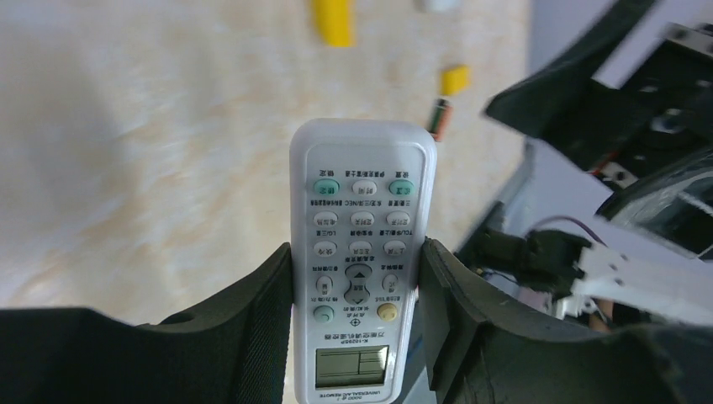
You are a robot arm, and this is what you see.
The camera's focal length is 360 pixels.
Q: Let me know the depth of point (344,318).
A: 5.3 inches
Q: In this picture, how far from the camera is point (394,85)?
A: 13.1 inches
Q: Would you say point (585,197) is behind point (41,325), depth-wise, from the camera's view? True or false?
A: true
Q: Could you check which is nearer to the camera, point (646,207) or point (678,92)?
A: point (646,207)
Q: Estimate the camera's range to point (103,374).
A: 1.4 inches
Q: I'd like to know the distance between point (585,197) and point (394,85).
A: 24.8 inches
Q: What is the distance between point (344,318) and point (103,374), measured point to point?
A: 4.1 inches
